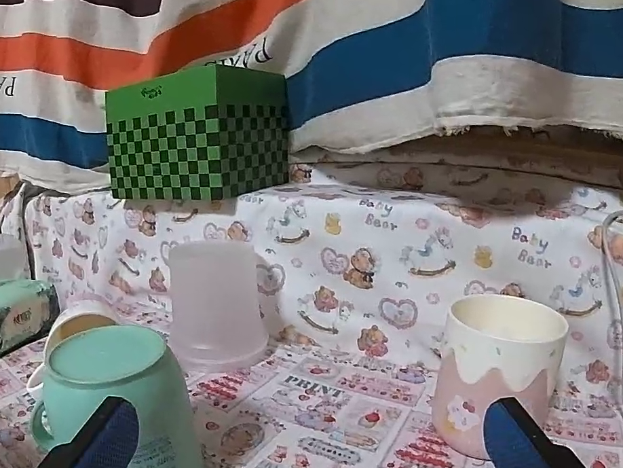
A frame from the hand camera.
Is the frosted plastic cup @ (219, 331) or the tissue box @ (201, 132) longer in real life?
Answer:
The tissue box.
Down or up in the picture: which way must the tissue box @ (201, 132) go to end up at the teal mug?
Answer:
Down.
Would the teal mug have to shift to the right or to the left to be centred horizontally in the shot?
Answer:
Right.
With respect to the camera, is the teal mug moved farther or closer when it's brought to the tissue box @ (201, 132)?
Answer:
Farther.
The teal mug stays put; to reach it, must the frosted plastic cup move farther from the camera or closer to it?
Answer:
Closer.
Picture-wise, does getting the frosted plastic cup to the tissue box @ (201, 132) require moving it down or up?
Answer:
Up.
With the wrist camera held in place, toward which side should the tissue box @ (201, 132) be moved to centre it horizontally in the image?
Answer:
Right.
